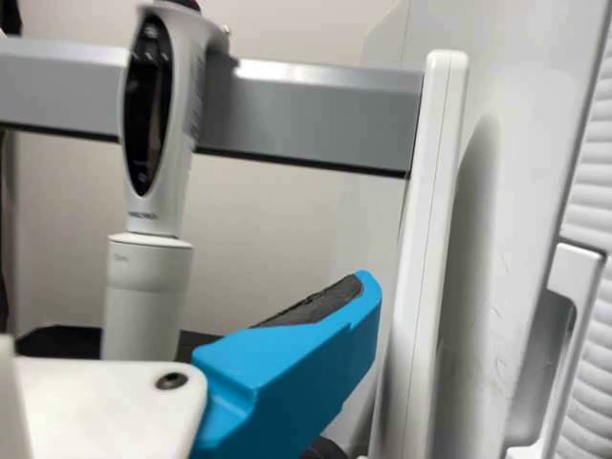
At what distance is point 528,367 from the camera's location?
17.8 cm

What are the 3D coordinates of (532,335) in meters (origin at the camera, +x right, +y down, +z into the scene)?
(0.095, 0.044, 0.176)

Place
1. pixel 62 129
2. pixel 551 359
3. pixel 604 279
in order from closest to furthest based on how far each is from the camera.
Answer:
pixel 604 279, pixel 551 359, pixel 62 129

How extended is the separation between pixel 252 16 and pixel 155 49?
0.676 m

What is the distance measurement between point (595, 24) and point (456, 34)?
4.76 inches

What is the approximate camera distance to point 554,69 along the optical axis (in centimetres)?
17.8

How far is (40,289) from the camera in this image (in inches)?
34.58

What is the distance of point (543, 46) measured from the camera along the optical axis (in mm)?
187

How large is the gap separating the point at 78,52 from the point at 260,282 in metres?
0.621

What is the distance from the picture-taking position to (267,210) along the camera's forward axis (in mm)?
799

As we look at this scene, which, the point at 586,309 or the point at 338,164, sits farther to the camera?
the point at 338,164

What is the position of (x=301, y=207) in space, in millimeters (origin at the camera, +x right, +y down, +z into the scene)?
(-7, -44, 788)

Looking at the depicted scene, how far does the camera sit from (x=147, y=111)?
0.192 metres

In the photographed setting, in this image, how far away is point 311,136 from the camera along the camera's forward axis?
8.25 inches

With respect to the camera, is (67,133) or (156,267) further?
(67,133)

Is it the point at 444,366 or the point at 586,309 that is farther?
the point at 444,366

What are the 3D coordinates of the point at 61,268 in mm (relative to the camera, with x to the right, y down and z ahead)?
(-498, 78, 863)

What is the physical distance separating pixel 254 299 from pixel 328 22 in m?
0.541

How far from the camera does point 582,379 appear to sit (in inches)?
5.92

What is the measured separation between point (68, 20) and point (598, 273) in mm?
979

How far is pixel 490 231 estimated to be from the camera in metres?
0.211

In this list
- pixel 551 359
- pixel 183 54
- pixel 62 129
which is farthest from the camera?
pixel 62 129

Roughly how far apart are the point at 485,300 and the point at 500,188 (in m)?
0.056
